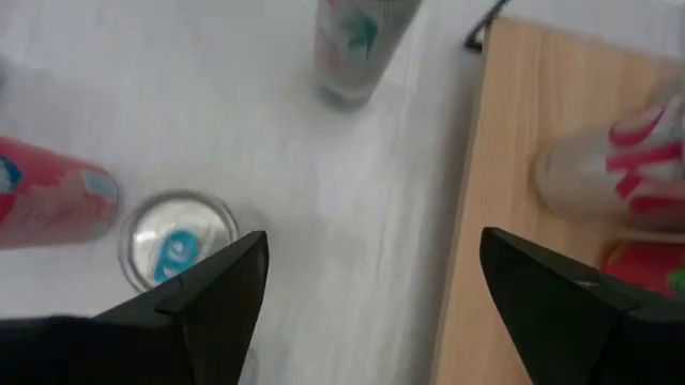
Q: Can you tell how far the surface at (558, 20) is from the camera? Measure in mm.
A: Roughly 354 millimetres from the viewpoint.
Q: Quick one: depth of the surface at (151, 88)? Measure in mm.
A: It's 296 millimetres away.
Q: What's the depth of the surface at (32, 187) in this frame? Measure in mm.
A: 183 millimetres from the camera.
Q: Work out how far the surface at (498, 56) is from the camera's viewpoint. Measure in mm.
A: Roughly 287 millimetres from the viewpoint.
Q: How far does the camera sit from the surface at (181, 149)? Measure in mm.
A: 294 millimetres or so.
Q: Check whether the distance from the camera to the surface at (516, 178) exceeds 220 millimetres. (Y/N)
A: Y
